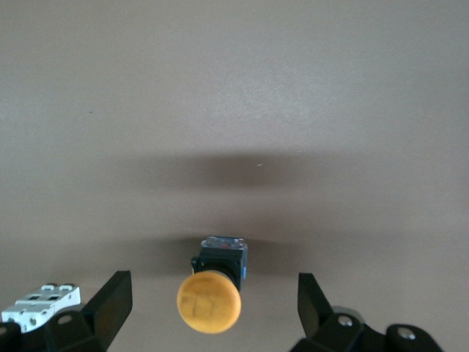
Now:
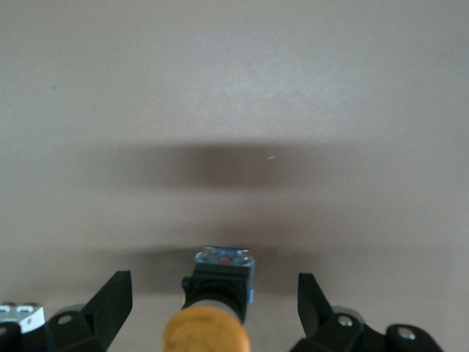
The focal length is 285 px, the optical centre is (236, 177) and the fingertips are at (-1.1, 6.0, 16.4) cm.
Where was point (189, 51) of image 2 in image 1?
[195, 84]
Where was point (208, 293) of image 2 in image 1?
[211, 266]
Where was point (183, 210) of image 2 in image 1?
[191, 207]
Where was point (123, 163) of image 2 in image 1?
[144, 171]
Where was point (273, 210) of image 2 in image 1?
[263, 206]
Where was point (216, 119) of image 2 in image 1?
[216, 135]
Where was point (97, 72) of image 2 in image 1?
[123, 101]
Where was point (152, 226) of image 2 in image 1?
[167, 220]
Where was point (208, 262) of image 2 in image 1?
[211, 247]
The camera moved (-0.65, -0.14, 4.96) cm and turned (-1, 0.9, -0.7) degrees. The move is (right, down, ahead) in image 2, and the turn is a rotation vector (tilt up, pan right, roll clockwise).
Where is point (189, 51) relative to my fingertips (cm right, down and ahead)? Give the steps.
Same point in image 1: (195, 84)
Lens distortion: small
With the camera's turn undone = (195, 84) rotated by (1, -0.9, 0.7) degrees = (191, 78)
Shift in y = 78 - 51 = 27 px
Pixels from centre = 78 - 177 = -99 px
Depth = (focal length * move down - pixels from centre * move ahead) / shift = (285 * (-0.14) - (-99) * 4.96) / 27 = (-39.9 - (-491.04)) / 27 = 451.14 / 27 = 16.7 cm
Right of the camera = (x - centre x) * depth / focal length = (189 - 236) * 16.7 / 285 = -2.8 cm
Down from the camera = (y - centre y) * depth / focal length = (51 - 177) * 16.7 / 285 = -7.4 cm
From the fingertips = (right, down, depth) - fingertips = (-2.8, -7.4, 16.7) - (-1.1, 6.0, 16.4) = (-1.7, -13.4, 0.3) cm
Is that point where the fingertips would close? no
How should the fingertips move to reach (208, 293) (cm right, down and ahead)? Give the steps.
Same point in image 1: (211, 266)
Lens distortion: small
With the camera's turn undone = (211, 266) rotated by (1, -0.9, 0.7) degrees = (206, 260)
Shift in y = 260 - 293 = -33 px
Pixels from centre = 260 - 177 = 83 px
Depth = (focal length * move down - pixels from centre * move ahead) / shift = (285 * (-0.14) - 83 * 4.96) / (-33) = (-39.9 - 411.68) / (-33) = -451.58 / (-33) = 13.7 cm
Right of the camera = (x - centre x) * depth / focal length = (208 - 236) * 13.7 / 285 = -1.3 cm
Down from the camera = (y - centre y) * depth / focal length = (293 - 177) * 13.7 / 285 = 5.6 cm
From the fingertips = (right, down, depth) - fingertips = (-1.3, 5.6, 13.7) - (-1.1, 6.0, 16.4) = (-0.2, -0.4, -2.7) cm
Is that point where the fingertips would close? maybe
